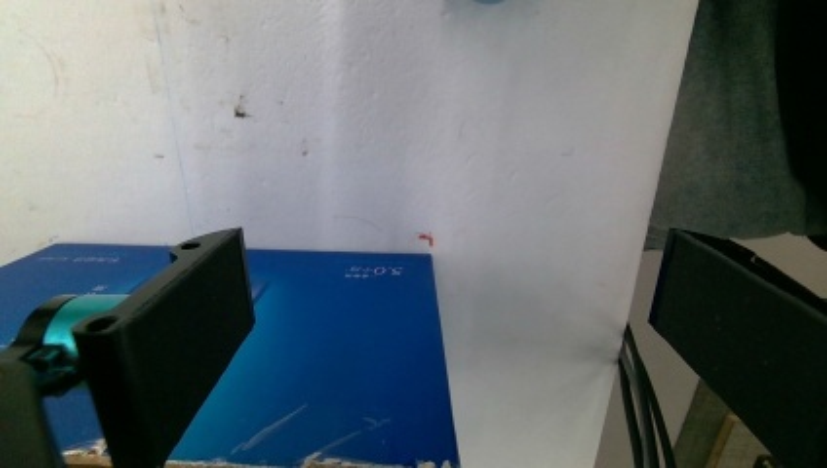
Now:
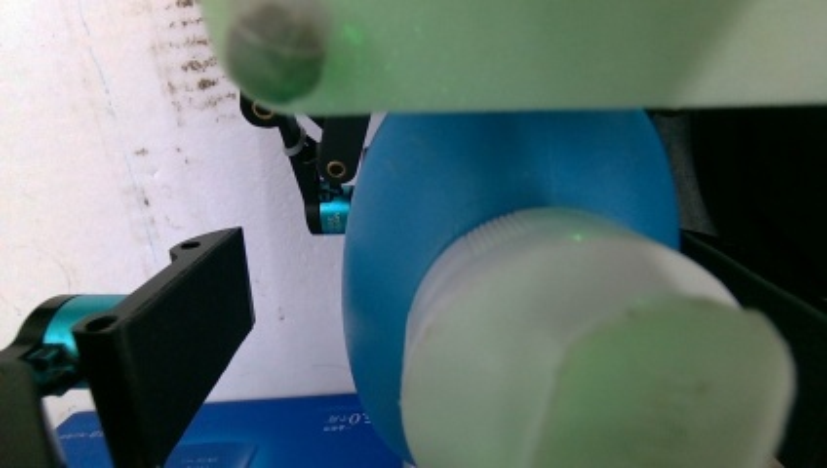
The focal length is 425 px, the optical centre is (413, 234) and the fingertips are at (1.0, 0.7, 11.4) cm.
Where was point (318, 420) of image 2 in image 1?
[339, 269]
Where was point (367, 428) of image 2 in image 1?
[395, 278]
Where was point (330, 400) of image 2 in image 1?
[353, 255]
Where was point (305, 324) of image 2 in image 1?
[331, 164]
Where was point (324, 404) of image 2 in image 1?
[346, 257]
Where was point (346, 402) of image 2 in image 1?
[371, 258]
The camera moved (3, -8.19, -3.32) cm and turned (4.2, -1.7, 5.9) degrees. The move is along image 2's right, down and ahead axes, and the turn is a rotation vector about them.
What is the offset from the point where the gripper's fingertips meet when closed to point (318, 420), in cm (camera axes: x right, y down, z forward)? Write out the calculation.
Same point in image 1: (339, 269)
Lens distortion: small
With the camera's turn undone = (339, 269) rotated by (-4.2, 1.7, -5.9) degrees = (357, 307)
Shift in y = 307 − 420 = -113 px
Pixels from centre = 307 − 234 = 73 px
Depth = (focal length × move down − pixels from centre × move ahead) ÷ shift = (425 × (-8.19) − 73 × (-3.32)) ÷ (-113) = (-3480.75 − (-242.36)) ÷ (-113) = -3238.39 ÷ (-113) = 28.7 cm
Right of the camera ≈ -6.5 cm
Down from the camera ≈ 12.7 cm
Offset = (right, down, depth) − fingertips = (-6.5, 12.7, 28.7) − (1.0, 0.7, 11.4) = (-7.5, 12.0, 17.3) cm
If I closed now, would that point be between the fingertips? no
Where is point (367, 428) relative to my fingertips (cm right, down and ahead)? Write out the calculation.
Same point in image 1: (395, 278)
Lens distortion: small
With the camera's turn undone = (395, 278) rotated by (-4.2, 1.7, -5.9) degrees = (414, 311)
Shift in y = 311 − 428 = -117 px
Pixels from centre = 311 − 234 = 77 px
Depth = (focal length × move down − pixels from centre × move ahead) ÷ shift = (425 × (-8.19) − 77 × (-3.32)) ÷ (-117) = (-3480.75 − (-255.64)) ÷ (-117) = -3225.11 ÷ (-117) = 27.6 cm
Right of the camera = (x − centre x) × depth ÷ focal length = (367 − 413) × 27.6 ÷ 425 = -3.0 cm
Down from the camera = (y − centre y) × depth ÷ focal length = (428 − 234) × 27.6 ÷ 425 = 12.6 cm
Offset = (right, down, depth) − fingertips = (-3.0, 12.6, 27.6) − (1.0, 0.7, 11.4) = (-4.0, 11.9, 16.2) cm
If I closed now, would that point be between the fingertips? no
